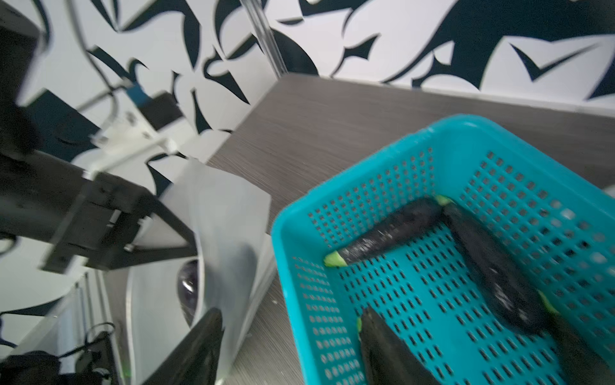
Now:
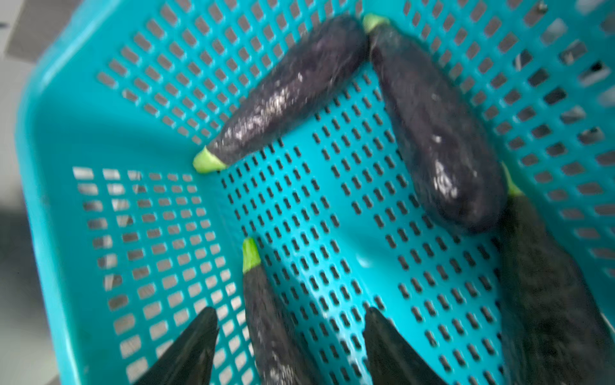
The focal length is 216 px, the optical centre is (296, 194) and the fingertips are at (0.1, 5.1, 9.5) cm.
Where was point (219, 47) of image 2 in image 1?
[361, 205]
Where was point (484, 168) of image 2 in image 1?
[526, 292]
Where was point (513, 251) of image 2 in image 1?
[563, 352]
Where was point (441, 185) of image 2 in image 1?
[502, 298]
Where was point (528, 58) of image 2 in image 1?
[544, 232]
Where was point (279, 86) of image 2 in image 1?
[393, 227]
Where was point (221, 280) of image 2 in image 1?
[346, 343]
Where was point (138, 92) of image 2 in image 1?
[318, 220]
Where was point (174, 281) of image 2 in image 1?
[322, 332]
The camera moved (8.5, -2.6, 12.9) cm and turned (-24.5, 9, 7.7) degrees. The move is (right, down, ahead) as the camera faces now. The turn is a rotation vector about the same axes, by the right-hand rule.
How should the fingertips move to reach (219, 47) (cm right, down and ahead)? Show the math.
Match in image 1: (361, 205)
Lens distortion: small
With the camera's turn undone = (361, 205) rotated by (24.5, -9, -7.7) degrees = (323, 103)
Shift in x = 323 - 219 = 104 px
Pixels from centre = 323 - 296 = 27 px
Depth = (focal length * move right - pixels from centre * move ahead) / shift = (216 * 8.5 - 27 * 12.9) / 104 = (1836 - 348.3) / 104 = 1487.7 / 104 = 14.3 cm
Right of the camera ~ -5.1 cm
Down from the camera ~ -9.1 cm
From the fingertips = (right, down, depth) - fingertips = (-5.1, -9.1, 14.3) - (0.1, 5.1, 9.5) = (-5.2, -14.2, 4.8) cm
Would the fingertips close on that exact spot? no
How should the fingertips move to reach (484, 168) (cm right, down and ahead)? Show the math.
Match in image 1: (526, 292)
Lens distortion: small, but non-square pixels can throw off triangulation
Depth ~ 10.8 cm
Right of the camera = (x - centre x) * depth / focal length = (484 - 296) * 10.8 / 216 = 9.4 cm
Down from the camera = (y - centre y) * depth / focal length = (168 - 194) * 10.8 / 216 = -1.3 cm
From the fingertips = (right, down, depth) - fingertips = (9.4, -1.3, 10.8) - (0.1, 5.1, 9.5) = (9.3, -6.4, 1.3) cm
Would the fingertips close on that exact spot? no
